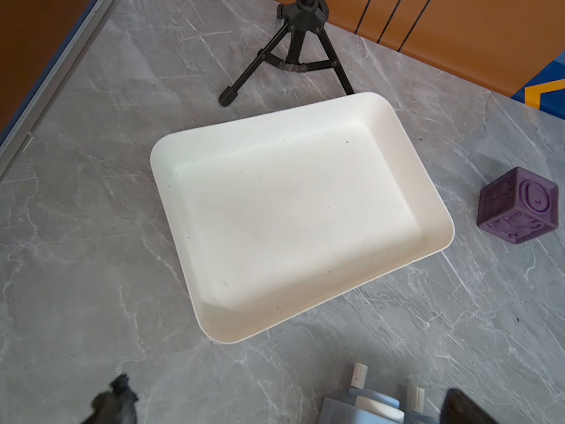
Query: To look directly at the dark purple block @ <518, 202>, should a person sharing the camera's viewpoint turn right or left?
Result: Right.
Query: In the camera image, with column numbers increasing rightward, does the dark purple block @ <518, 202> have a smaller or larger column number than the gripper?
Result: Larger.
